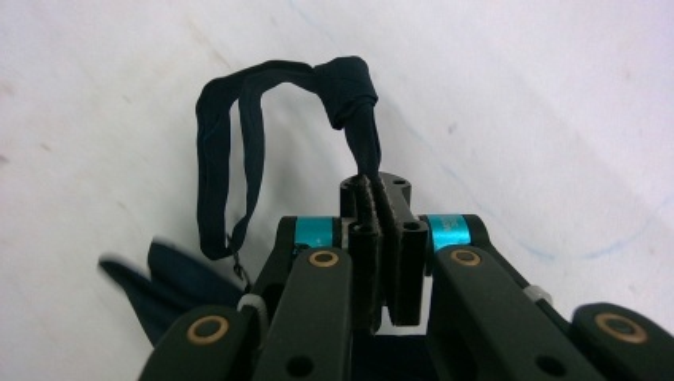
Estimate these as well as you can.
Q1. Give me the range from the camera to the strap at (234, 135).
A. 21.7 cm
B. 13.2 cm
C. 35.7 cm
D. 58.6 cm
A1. B

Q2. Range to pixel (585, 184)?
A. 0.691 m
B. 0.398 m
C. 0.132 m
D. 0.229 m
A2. C

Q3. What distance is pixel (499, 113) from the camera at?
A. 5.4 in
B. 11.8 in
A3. A

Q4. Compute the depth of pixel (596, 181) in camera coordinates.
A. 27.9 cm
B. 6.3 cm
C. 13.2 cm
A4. C

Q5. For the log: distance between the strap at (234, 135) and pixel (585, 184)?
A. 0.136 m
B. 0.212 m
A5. A

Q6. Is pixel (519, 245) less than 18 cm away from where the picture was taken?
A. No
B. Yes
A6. B

